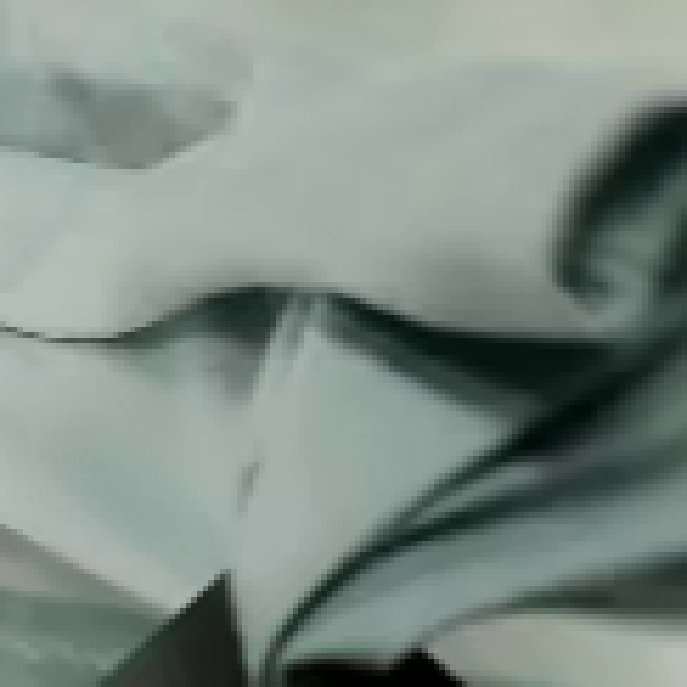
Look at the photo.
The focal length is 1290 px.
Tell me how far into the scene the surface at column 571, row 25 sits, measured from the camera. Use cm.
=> 34.0 cm
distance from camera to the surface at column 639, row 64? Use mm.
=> 331 mm
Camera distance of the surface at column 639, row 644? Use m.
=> 0.338 m
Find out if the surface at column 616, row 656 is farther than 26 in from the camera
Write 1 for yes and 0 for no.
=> 0
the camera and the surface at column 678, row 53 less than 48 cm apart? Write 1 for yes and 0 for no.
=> 1
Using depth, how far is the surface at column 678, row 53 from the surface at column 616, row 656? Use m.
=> 0.155 m
